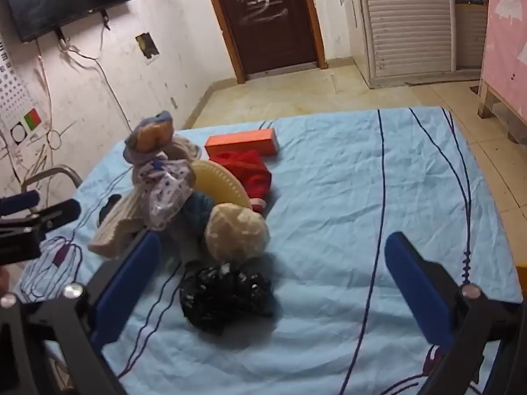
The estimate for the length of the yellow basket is 2.5 inches.
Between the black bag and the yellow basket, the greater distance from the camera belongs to the yellow basket.
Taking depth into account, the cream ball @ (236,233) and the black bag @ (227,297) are 1.9 inches apart.
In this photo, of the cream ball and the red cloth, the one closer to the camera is the cream ball.
